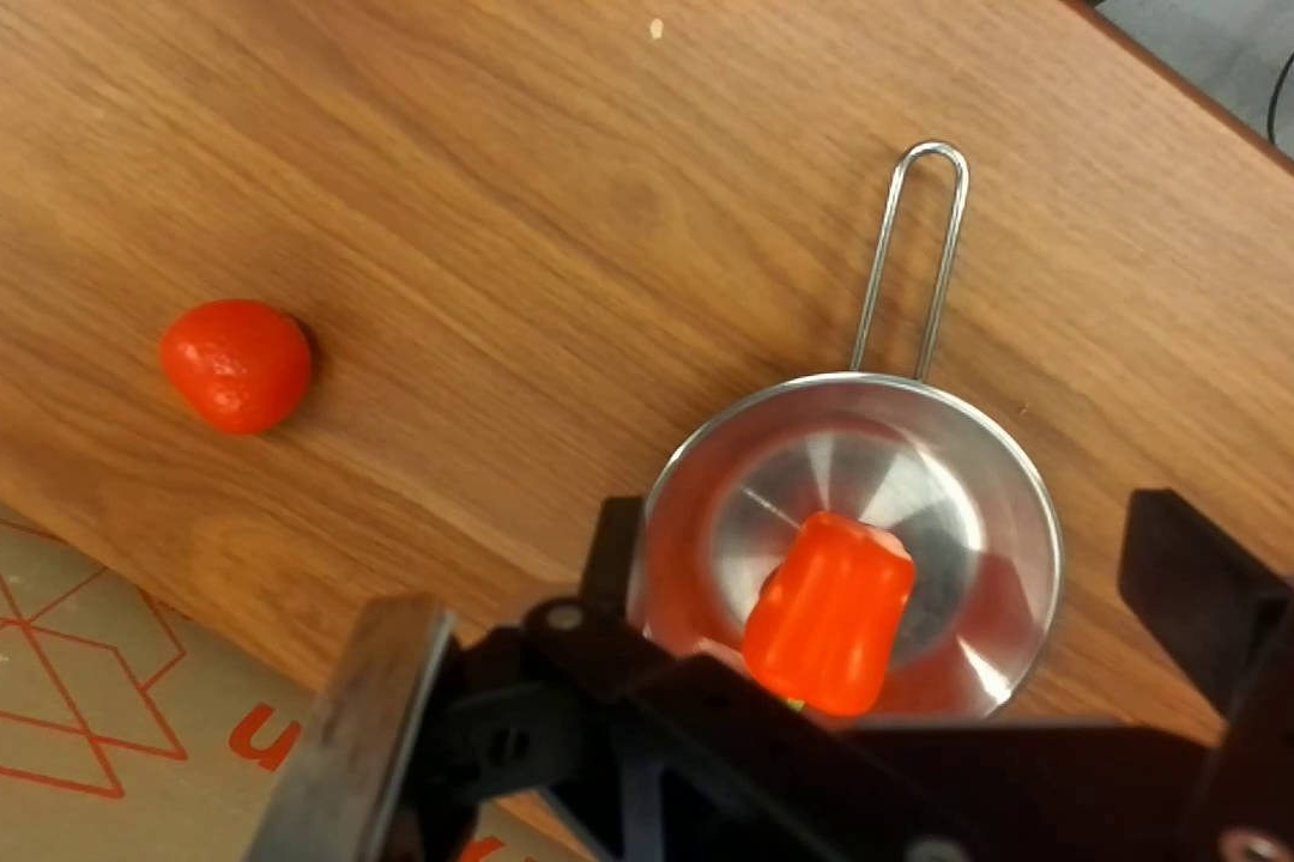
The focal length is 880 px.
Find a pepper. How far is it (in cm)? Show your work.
Pixel: (830, 617)
Edges: (762, 589), (894, 636)
Apparent size = sqrt((894 - 762)**2 + (636 - 589)**2) = 140 px
Actual size ~ 4.1 cm
Depth = focal length * actual size / apparent size = 880 * 4.1 / 140 = 25.8 cm
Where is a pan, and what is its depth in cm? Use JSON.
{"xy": [993, 491], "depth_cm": 28.2}
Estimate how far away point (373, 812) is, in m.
0.081
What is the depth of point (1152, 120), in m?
0.264
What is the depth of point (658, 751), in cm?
8.8
